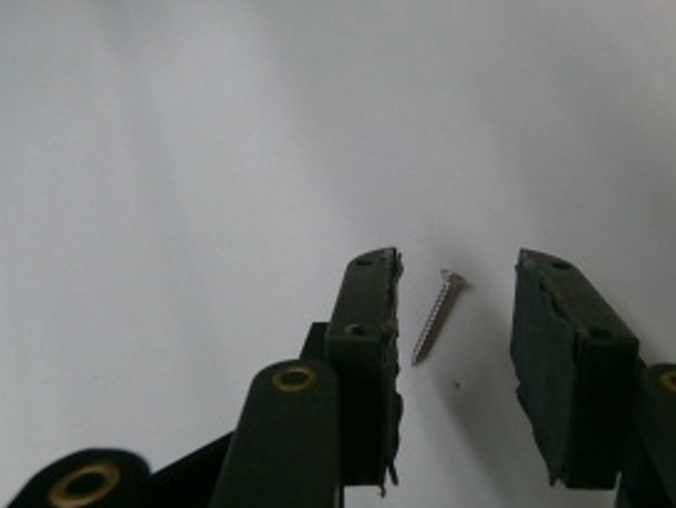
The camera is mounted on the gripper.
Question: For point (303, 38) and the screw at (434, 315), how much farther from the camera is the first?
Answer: 4.4 cm

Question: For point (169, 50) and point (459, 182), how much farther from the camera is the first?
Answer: 4.9 cm

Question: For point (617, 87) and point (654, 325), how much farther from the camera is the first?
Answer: 2.2 cm

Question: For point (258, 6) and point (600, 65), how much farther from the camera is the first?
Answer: 4.7 cm

